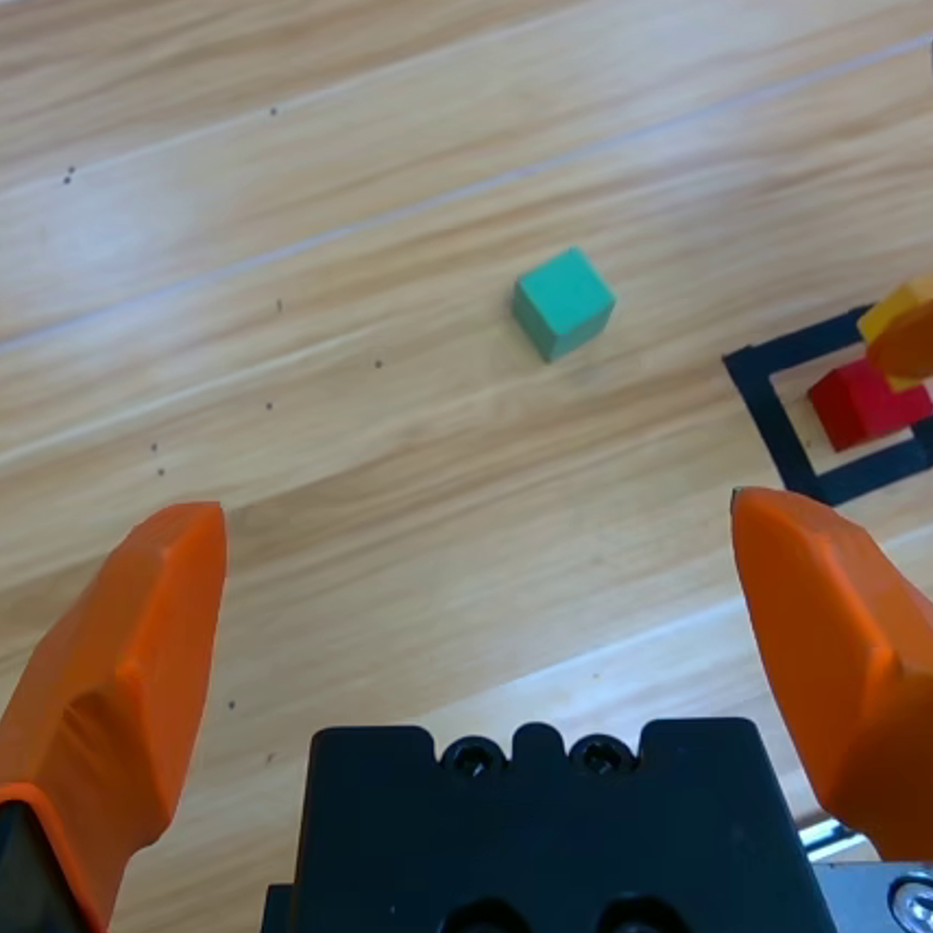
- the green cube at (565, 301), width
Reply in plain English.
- 5.2 centimeters, roughly.
